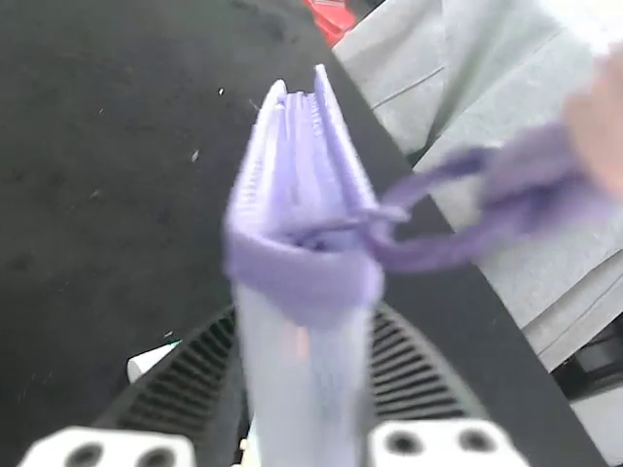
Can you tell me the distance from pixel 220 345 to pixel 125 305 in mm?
168

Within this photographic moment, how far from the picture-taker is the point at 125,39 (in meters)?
0.379

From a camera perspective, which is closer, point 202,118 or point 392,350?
point 392,350

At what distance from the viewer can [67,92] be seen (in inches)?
12.25

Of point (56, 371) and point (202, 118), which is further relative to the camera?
point (202, 118)

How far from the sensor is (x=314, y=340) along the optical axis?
0.093 m

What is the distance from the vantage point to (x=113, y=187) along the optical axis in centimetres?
28.9

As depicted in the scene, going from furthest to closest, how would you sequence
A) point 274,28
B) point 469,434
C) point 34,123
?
point 274,28, point 34,123, point 469,434

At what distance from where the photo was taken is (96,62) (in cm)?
34.4

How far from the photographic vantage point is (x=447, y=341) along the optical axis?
39.3cm

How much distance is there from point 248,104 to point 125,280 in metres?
0.233

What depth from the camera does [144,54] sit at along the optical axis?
0.382 m

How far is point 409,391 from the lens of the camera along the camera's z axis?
91mm

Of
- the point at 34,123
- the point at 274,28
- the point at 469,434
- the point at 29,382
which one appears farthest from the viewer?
the point at 274,28

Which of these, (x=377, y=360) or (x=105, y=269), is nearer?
(x=377, y=360)

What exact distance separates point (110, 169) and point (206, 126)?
0.340 ft

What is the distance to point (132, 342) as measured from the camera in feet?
0.788

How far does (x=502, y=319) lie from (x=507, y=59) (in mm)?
360

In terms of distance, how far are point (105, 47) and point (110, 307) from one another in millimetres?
231

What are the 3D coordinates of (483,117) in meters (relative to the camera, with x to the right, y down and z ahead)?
(0.248, -0.158, 0.624)

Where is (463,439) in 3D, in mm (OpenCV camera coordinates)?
(27, 37, 77)

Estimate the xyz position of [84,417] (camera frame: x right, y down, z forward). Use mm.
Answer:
(-105, 88, 208)

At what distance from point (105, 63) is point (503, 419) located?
17.16 inches
